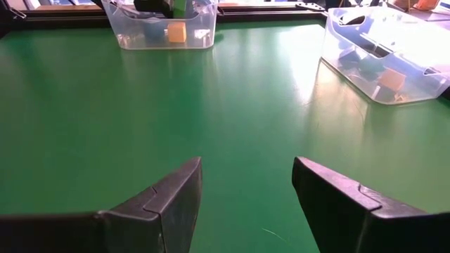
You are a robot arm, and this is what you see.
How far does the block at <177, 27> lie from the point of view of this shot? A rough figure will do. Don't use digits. Forty-two centimetres
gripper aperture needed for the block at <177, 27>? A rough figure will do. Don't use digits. Three centimetres
